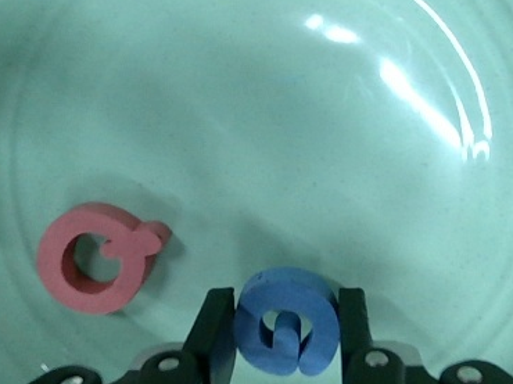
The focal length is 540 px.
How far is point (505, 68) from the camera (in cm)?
15.4
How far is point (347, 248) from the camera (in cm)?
16.3
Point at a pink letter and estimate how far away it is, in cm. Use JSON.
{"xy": [94, 259], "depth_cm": 16.2}
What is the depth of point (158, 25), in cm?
15.3
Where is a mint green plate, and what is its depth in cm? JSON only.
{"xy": [290, 39], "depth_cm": 15.5}
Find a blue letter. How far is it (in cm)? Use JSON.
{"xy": [284, 322], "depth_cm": 14.4}
